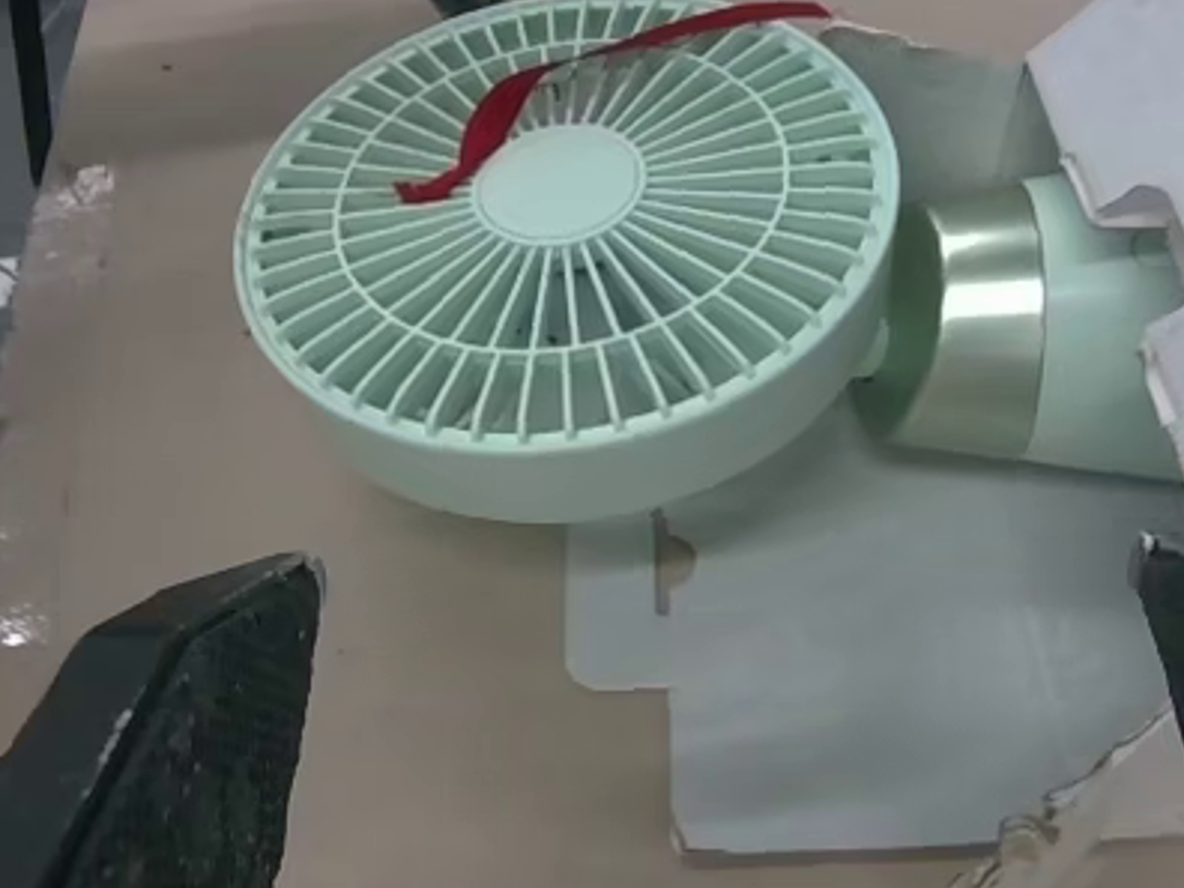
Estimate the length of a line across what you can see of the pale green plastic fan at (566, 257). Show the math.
True size ≈ 13.7 cm
Edges: (237, 257), (883, 257)
Apparent size = 883 - 237 = 646 px
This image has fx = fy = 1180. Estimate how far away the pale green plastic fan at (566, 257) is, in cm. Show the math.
Depth = focal length · true size / apparent size = 1180 · 13.7 / 646 = 25.0 cm
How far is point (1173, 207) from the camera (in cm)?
22.3
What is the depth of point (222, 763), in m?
0.076
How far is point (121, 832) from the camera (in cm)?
6.3
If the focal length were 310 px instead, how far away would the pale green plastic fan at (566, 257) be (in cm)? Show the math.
Depth = focal length · true size / apparent size = 310 · 13.7 / 646 = 6.6 cm
